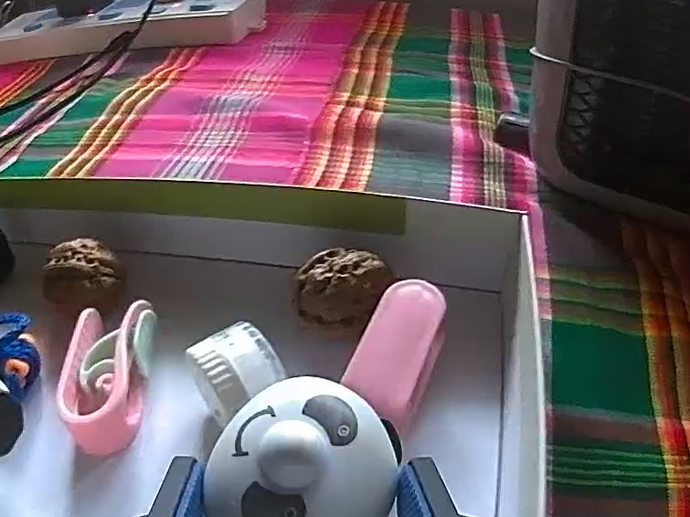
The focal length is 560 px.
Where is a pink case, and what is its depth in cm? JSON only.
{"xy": [389, 367], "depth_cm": 14.1}
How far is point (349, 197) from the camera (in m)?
0.171
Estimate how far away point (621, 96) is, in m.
0.172
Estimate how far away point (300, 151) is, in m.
0.255
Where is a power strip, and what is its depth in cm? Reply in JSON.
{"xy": [221, 13], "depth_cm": 34.9}
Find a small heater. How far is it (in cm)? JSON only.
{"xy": [678, 34], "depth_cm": 14.4}
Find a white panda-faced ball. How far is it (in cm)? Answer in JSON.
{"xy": [302, 470], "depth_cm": 10.8}
